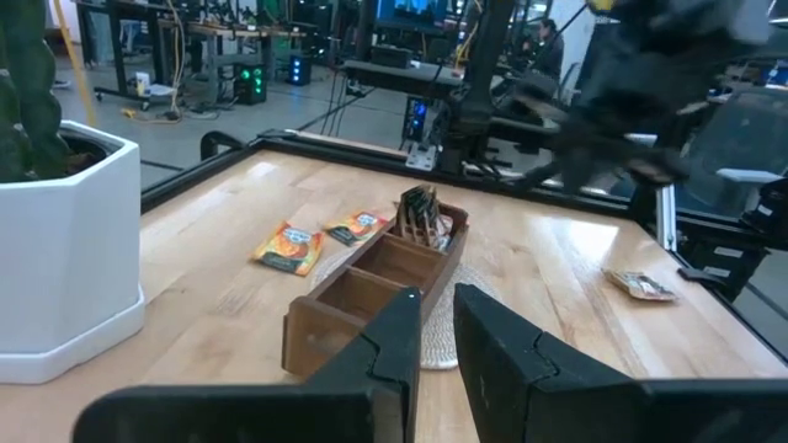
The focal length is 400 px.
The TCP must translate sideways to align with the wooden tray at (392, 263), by 0.016 m left.
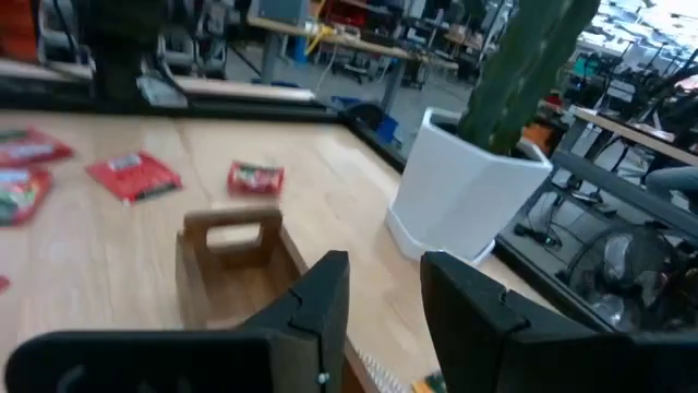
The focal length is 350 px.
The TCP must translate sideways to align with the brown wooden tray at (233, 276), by 0.105 m left.
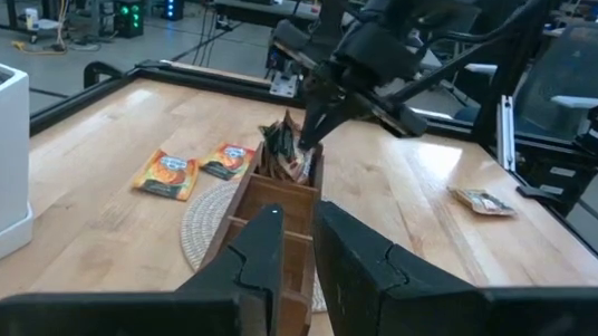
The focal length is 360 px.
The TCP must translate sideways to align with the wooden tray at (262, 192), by 0.010 m left.
